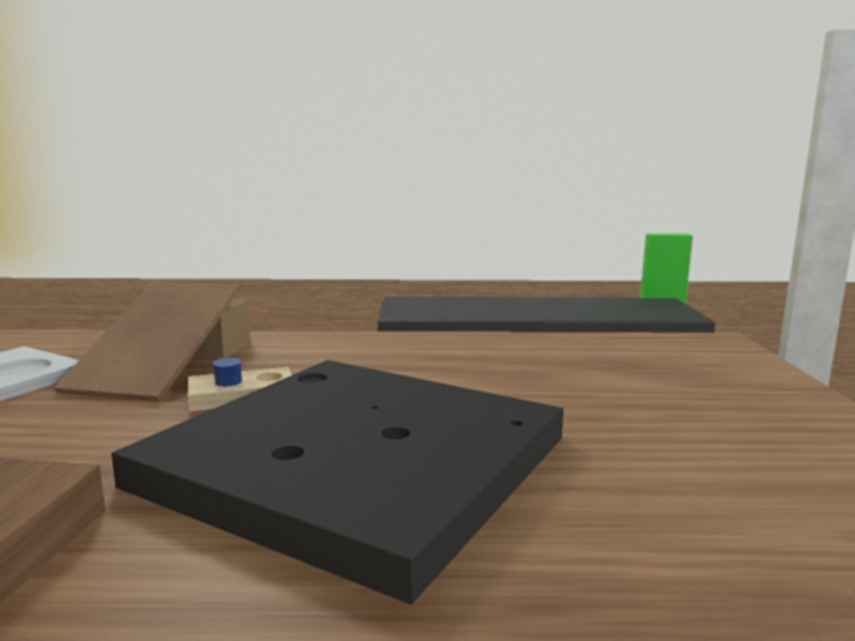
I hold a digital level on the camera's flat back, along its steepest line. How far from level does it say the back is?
75 deg

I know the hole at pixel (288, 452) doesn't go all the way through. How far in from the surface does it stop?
0.2 inches

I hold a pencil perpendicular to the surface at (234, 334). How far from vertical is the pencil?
90 deg

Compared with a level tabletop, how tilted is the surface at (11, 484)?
0 deg

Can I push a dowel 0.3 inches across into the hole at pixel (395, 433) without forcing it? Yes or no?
Yes

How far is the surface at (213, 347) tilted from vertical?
0 deg

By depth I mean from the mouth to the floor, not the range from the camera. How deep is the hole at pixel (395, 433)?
0.2 inches

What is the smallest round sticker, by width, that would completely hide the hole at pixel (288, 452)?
0.6 inches

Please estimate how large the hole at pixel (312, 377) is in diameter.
0.7 inches

